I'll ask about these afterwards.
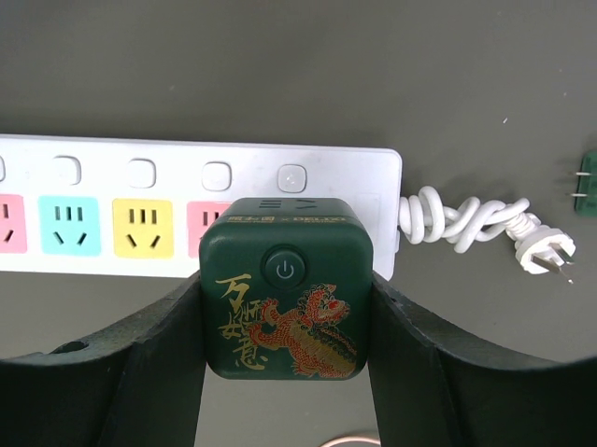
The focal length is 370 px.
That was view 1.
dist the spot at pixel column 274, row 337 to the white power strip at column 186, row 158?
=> 12.1 cm.
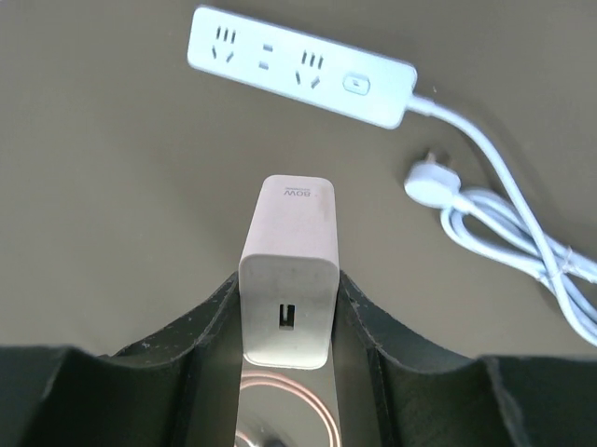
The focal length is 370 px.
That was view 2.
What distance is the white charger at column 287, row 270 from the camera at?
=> 11.0 cm.
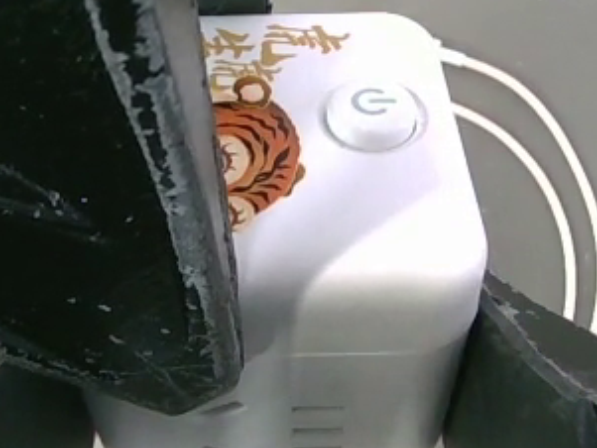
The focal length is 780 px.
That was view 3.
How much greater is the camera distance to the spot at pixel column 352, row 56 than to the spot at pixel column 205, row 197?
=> 4.9 cm.
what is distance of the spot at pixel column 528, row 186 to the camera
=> 25.5 cm.
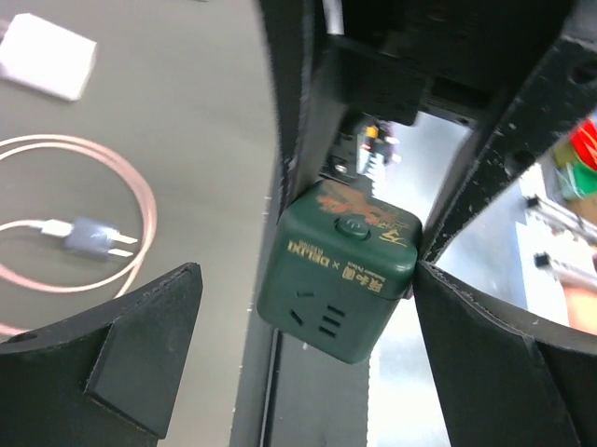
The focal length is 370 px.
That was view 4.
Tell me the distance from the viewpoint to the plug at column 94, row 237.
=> 29.4 cm.
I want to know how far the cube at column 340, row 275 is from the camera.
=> 14.1 cm.
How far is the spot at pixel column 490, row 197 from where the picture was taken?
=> 12.6 cm.
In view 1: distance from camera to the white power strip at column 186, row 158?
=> 20.1 cm.
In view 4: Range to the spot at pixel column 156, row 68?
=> 40.4 cm.
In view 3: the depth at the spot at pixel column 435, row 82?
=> 11.2 cm.
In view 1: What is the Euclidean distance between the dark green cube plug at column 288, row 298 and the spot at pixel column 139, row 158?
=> 13.2 cm.
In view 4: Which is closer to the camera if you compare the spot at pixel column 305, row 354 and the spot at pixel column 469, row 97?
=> The spot at pixel column 469, row 97.
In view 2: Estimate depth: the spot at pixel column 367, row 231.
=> 31.5 cm.
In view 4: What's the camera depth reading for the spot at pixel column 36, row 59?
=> 31.2 cm.
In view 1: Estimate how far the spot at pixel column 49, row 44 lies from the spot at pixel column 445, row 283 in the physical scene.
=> 29.0 cm.
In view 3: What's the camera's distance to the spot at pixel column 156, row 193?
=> 6.3 cm.
